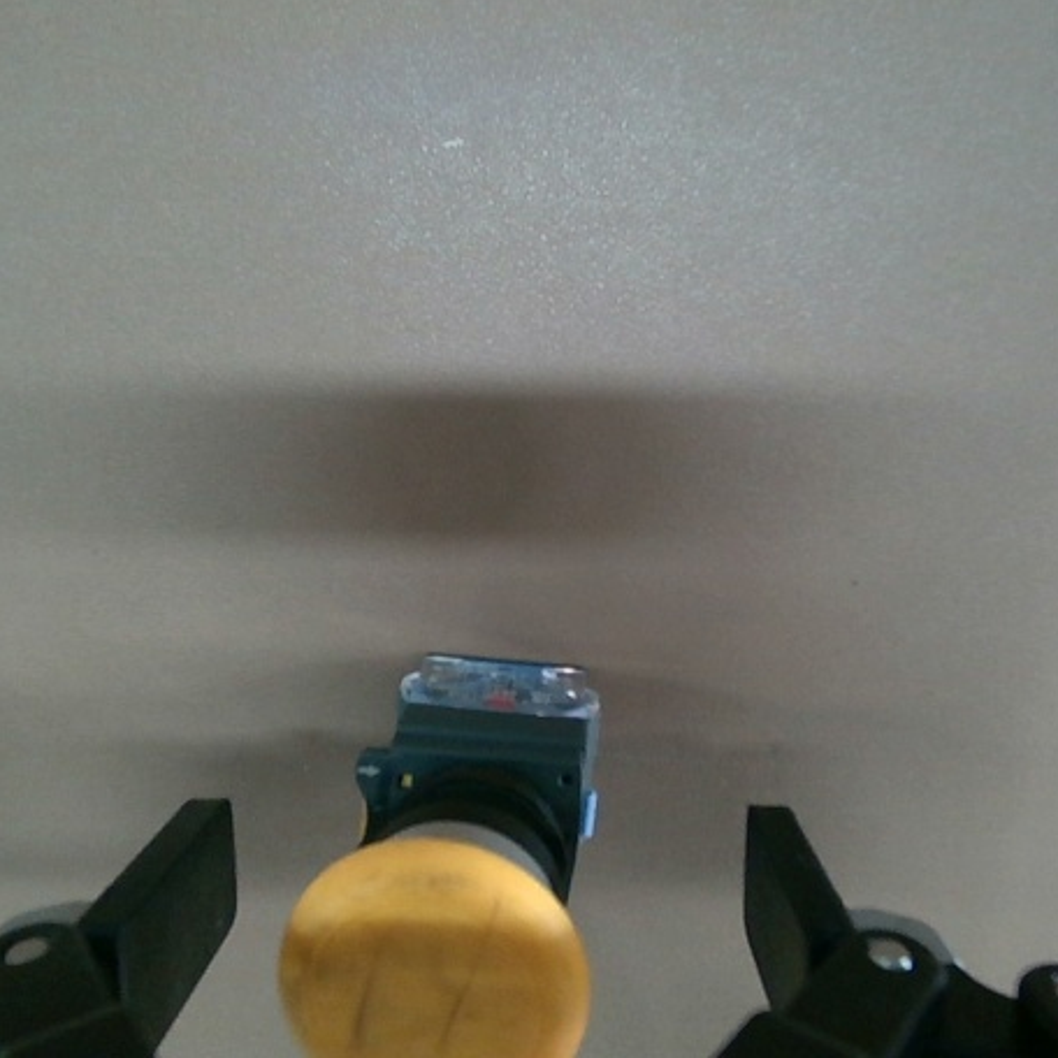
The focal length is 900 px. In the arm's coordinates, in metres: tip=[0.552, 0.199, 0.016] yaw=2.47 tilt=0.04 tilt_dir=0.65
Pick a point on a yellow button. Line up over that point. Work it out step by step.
Yellow button: at (430, 947)
Where the gripper would land: (506, 773)
Offset right in the picture ≈ -0.004 m
Offset up in the picture ≈ 0.016 m, after correcting for the viewing angle (in raw pixels, the point is below the landing spot)
Picture right, in the arm's axes = (cos(yaw), sin(yaw)) = (cos(2.47), sin(2.47)) = (-0.783, 0.622)
Picture up, in the arm's axes = (-sin(yaw), cos(yaw)) = (-0.622, -0.783)
Move = offset right × picture right + offset up × picture up = -0.004 × (-0.783, 0.622) + 0.016 × (-0.622, -0.783) = (-0.007, -0.015) m
Goal = tip + move = (0.552, 0.199) + (-0.007, -0.015) = (0.545, 0.184) m
Distance to move = √((-0.007)² + (-0.015)²) = 0.017 m
Lined up already (within 0.02 m)? 0.017 < 0.02, so yes
